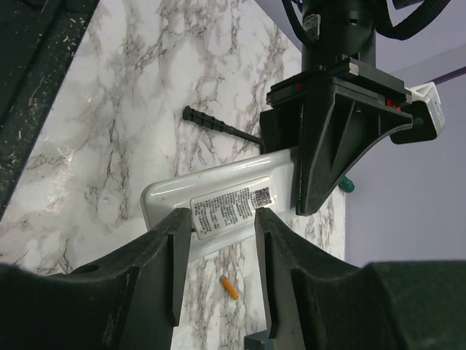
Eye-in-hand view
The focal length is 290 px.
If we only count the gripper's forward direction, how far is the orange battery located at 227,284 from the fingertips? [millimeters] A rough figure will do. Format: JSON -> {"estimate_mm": 74}
